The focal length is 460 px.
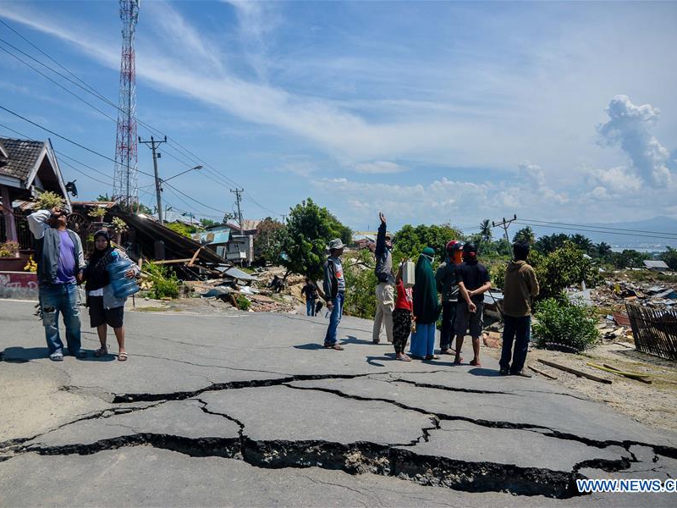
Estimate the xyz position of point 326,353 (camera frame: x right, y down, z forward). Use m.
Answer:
(-0.18, 1.48, 6.87)

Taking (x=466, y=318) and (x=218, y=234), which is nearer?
(x=466, y=318)

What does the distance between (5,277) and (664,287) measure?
53742mm

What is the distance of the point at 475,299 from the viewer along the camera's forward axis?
685 cm

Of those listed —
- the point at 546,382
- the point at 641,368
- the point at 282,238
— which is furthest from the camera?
the point at 282,238

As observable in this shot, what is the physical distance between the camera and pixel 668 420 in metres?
5.44

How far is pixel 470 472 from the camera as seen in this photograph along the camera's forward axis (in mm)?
3526

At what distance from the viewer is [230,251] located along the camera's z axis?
5068 cm

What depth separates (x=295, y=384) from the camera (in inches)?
205

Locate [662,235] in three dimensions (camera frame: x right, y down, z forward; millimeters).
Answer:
(49026, -2749, 71159)

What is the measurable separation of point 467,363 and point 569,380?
1824mm

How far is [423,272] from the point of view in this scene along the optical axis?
21.9 ft

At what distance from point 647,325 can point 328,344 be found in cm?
958

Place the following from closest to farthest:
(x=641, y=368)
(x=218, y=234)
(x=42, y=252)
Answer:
(x=42, y=252), (x=641, y=368), (x=218, y=234)

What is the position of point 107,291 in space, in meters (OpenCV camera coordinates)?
(-2.79, 0.45, 5.52)

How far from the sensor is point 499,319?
869 inches

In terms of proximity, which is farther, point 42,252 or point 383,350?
point 383,350

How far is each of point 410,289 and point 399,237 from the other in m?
58.8

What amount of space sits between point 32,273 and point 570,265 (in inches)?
887

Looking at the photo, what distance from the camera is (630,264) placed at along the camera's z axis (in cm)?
7436

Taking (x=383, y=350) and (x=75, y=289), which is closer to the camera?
(x=75, y=289)

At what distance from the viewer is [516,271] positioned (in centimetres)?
614

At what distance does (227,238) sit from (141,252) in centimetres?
2560
